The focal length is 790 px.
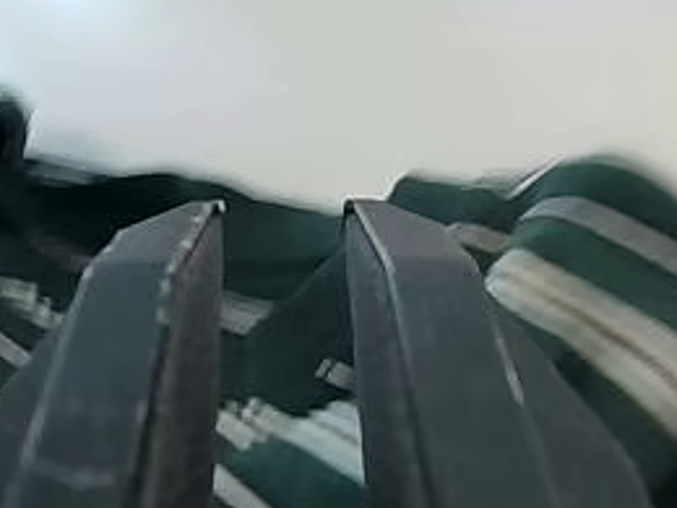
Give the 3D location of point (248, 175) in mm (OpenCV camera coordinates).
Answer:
(-26, -23, 228)

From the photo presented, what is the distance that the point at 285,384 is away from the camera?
17.6cm

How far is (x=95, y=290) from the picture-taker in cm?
7.1

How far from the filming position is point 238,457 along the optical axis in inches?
6.00

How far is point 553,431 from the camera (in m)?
0.063

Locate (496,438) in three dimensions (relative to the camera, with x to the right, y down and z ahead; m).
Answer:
(0.012, 0.014, 0.061)

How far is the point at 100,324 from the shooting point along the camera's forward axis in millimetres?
68

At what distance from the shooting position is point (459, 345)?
0.067 m

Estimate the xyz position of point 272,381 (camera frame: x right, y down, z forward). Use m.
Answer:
(-0.015, 0.028, 0.178)

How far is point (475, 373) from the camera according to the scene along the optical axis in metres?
0.065

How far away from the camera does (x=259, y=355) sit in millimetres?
185

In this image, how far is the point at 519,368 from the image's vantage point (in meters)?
0.067
